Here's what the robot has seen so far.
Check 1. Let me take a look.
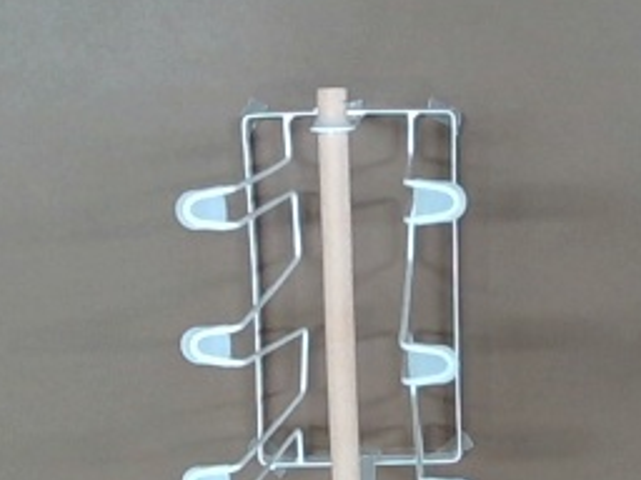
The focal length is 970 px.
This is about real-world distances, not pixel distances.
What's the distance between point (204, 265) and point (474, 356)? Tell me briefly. 185 millimetres or so.
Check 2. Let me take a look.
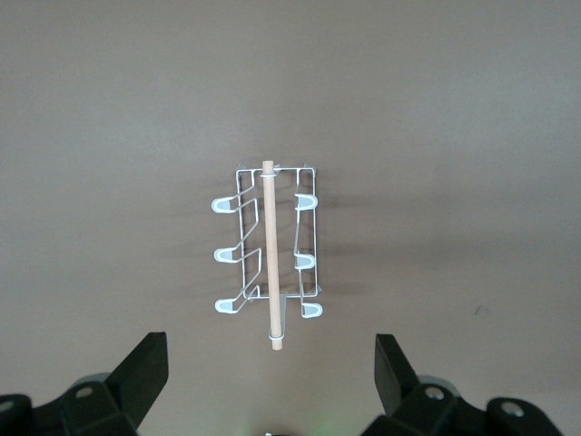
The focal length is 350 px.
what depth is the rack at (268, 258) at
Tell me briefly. Somewhere near 450 millimetres.
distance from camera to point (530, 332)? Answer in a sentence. Point (530, 332) sits about 650 millimetres away.
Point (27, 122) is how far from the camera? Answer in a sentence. I'd say 596 millimetres.
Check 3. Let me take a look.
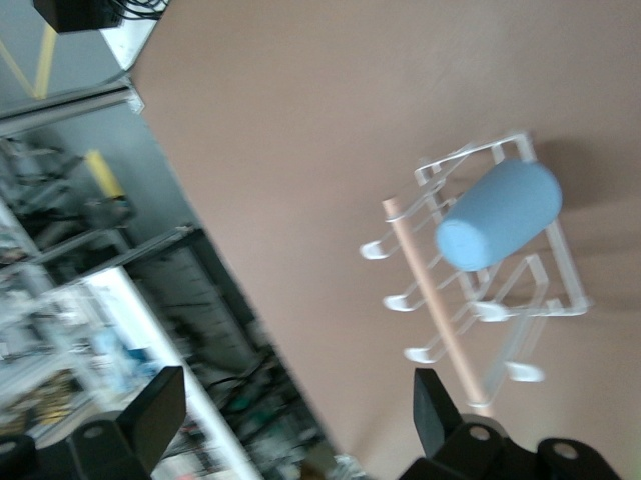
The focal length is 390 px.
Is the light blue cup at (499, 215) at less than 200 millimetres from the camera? nope
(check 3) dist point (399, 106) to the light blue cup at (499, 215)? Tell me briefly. Best guess: 221 millimetres.
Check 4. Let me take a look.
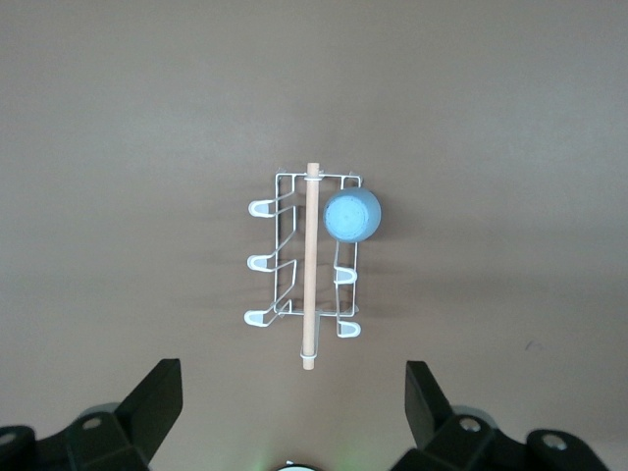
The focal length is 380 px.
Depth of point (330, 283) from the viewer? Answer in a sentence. I'd say 629 millimetres.
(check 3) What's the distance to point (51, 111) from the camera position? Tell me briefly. 780 millimetres, roughly.
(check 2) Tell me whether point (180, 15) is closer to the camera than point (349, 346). yep
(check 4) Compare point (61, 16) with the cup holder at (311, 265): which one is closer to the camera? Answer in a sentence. It looks like the cup holder at (311, 265) is nearer.
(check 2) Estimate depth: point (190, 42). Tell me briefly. 572 millimetres.
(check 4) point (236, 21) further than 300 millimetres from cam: yep
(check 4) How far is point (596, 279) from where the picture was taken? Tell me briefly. Somewhere near 607 millimetres.
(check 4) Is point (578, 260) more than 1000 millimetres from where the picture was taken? nope
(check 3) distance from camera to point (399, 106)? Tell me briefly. Depth: 481 millimetres.
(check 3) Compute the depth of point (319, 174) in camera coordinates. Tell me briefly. Somewhere near 627 millimetres.
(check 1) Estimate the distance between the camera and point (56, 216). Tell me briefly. Around 638 millimetres.
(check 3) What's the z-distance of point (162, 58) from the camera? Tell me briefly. 735 millimetres.
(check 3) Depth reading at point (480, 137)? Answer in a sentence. It's about 438 millimetres away.
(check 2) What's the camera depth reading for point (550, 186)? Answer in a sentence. It's about 604 millimetres away.
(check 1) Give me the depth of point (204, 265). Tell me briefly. Maybe 634 millimetres.
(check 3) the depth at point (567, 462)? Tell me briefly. Depth: 92 millimetres.
